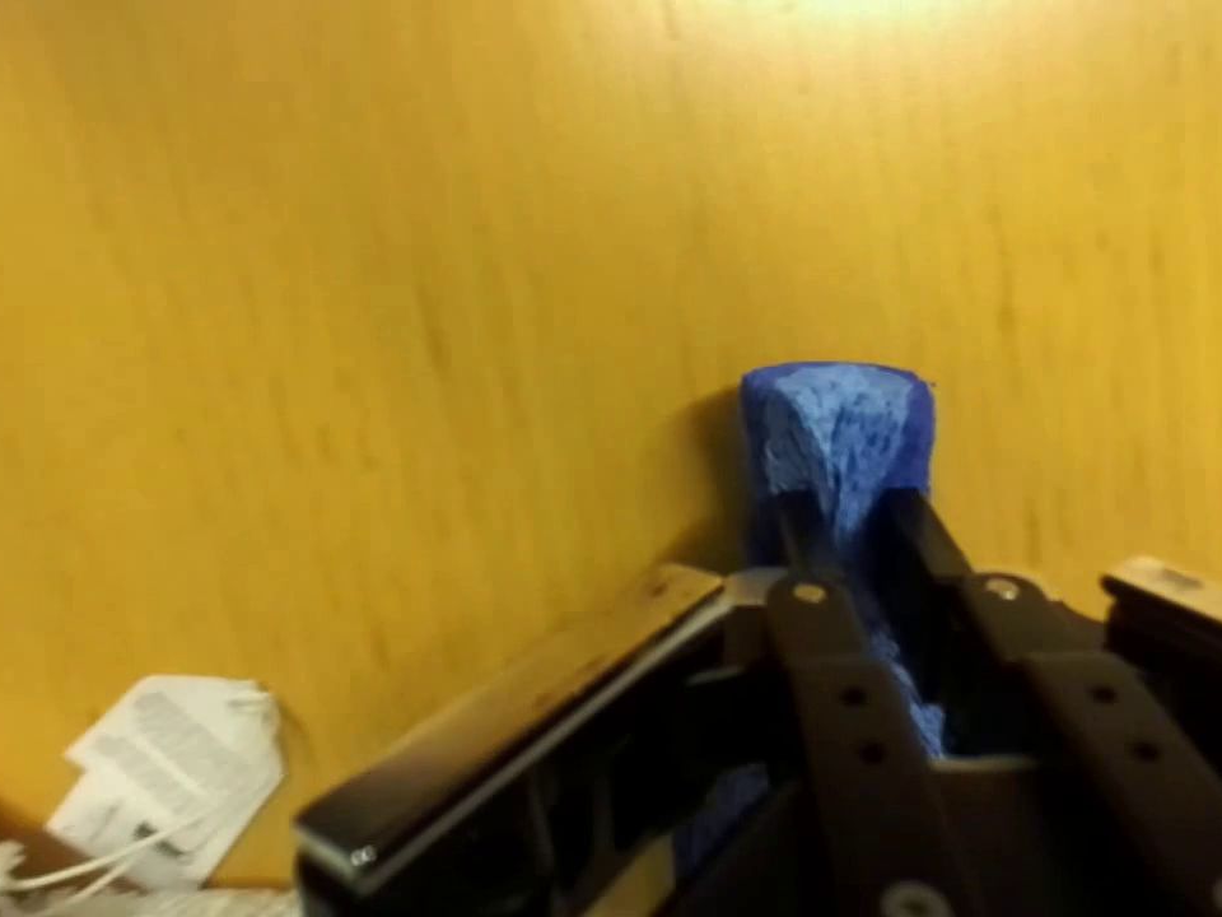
Q: how wide the paper tag at pixel (178, 759) is in centimetres? Just the number.
A: 3.6
Q: Find the distance between the paper tag at pixel (178, 759) and the camera. In centimetres, please. Just the number.
A: 19.1
